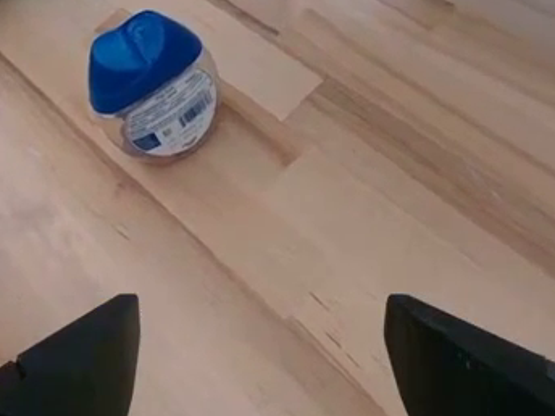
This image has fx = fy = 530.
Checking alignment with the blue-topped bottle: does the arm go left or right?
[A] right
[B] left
B
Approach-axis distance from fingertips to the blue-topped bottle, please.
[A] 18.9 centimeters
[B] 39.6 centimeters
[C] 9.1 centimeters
A
